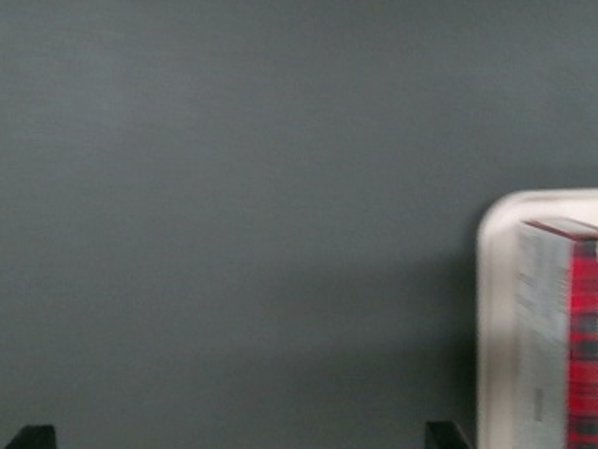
Measured point to point, the surface at <369, 295> and the surface at <236, 397> are 11.8cm apart.
The surface at <317, 316> has a depth from the camera of 44.5cm.
The surface at <369, 295> sits 44.5cm from the camera.
